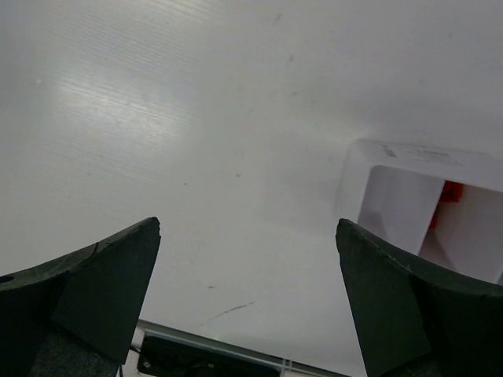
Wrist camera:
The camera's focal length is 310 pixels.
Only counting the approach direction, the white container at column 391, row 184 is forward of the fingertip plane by 4.7 in.
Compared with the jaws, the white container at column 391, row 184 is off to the right.
